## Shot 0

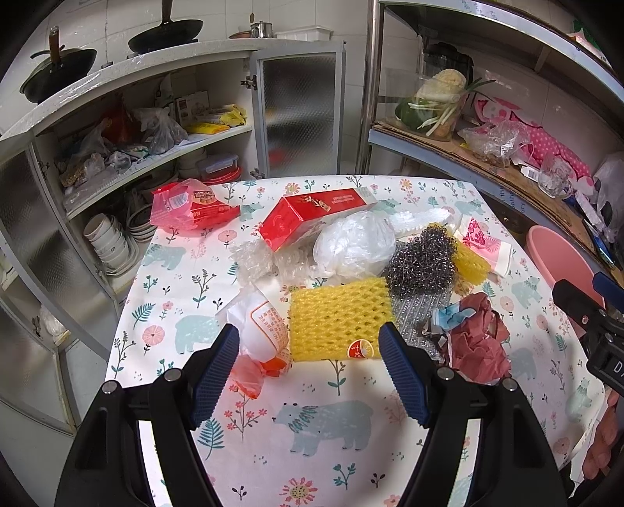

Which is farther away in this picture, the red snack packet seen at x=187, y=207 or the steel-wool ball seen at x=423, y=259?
The red snack packet.
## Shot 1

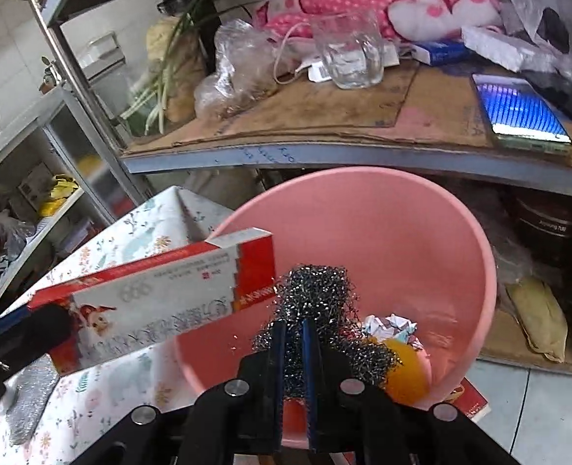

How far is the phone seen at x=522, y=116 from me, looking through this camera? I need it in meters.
0.179 meters.
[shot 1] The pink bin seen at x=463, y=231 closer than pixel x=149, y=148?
Yes.
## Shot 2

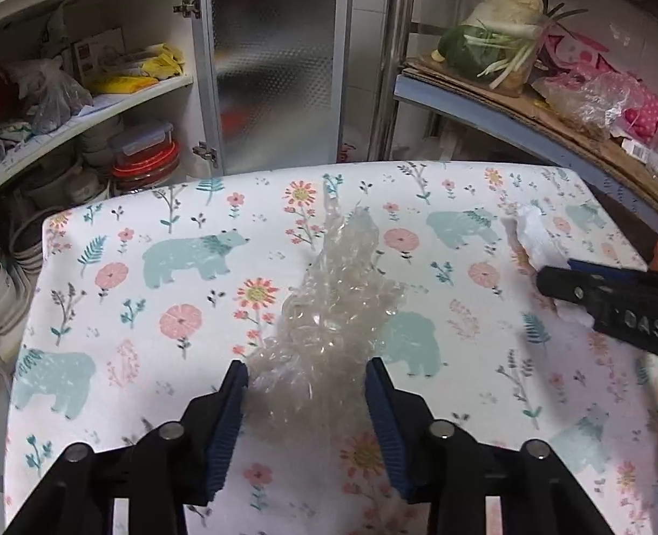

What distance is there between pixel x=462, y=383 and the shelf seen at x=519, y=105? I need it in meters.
0.439 meters.
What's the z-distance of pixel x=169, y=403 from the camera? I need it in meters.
0.125 meters.
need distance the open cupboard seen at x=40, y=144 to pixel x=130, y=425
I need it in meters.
0.686 meters.
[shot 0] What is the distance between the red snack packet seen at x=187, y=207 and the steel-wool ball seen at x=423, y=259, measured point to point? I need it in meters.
0.236 meters.
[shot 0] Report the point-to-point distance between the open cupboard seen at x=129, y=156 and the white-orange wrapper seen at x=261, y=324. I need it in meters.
0.890 meters.
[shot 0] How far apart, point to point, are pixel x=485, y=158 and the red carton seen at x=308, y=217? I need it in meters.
0.499 meters.
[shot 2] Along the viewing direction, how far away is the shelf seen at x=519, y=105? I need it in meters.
0.389 meters.
